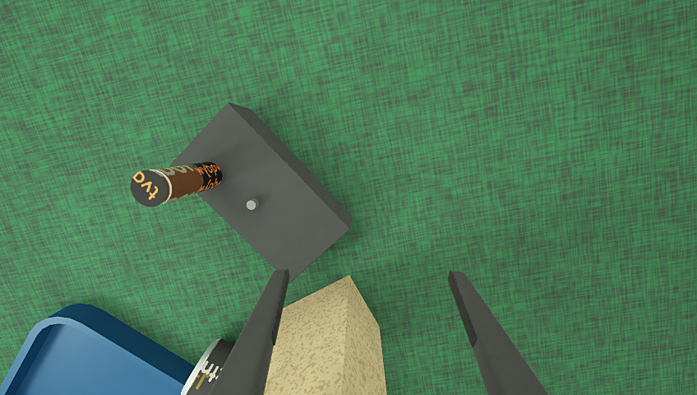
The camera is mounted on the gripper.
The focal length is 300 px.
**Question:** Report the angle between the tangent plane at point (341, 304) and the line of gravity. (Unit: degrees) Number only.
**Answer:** 0

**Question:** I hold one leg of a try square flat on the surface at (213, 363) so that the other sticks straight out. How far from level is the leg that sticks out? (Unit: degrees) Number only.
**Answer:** 30

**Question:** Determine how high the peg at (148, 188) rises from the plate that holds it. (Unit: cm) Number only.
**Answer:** 6

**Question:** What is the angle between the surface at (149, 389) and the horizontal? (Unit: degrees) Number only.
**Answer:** 0

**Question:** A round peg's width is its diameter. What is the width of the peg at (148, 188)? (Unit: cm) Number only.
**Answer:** 2

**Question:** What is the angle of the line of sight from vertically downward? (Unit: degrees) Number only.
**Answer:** 11

